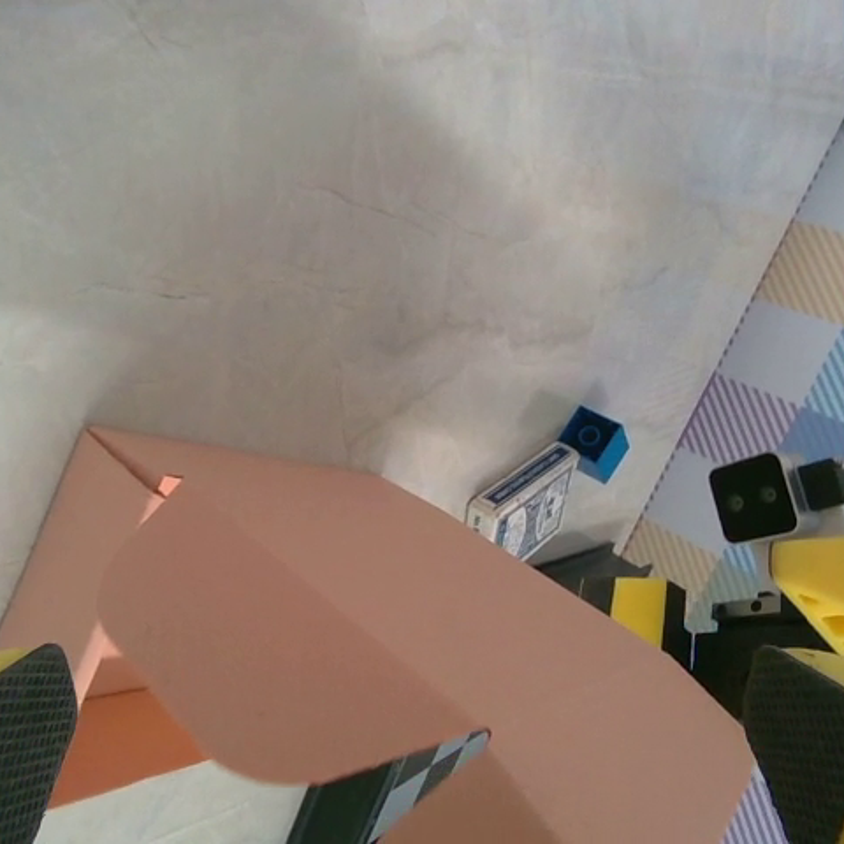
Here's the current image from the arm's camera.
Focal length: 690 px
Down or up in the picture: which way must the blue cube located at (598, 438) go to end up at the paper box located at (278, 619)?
down
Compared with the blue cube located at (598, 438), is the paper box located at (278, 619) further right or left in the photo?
left
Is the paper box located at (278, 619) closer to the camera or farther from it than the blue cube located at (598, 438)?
closer
